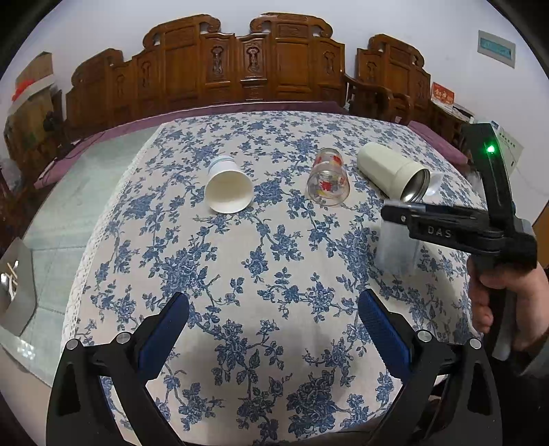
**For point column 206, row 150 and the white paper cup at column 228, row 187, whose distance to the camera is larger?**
point column 206, row 150

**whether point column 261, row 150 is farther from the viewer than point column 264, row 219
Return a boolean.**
true

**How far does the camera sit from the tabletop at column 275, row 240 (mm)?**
about 280 mm

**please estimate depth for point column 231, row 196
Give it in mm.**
about 296 mm

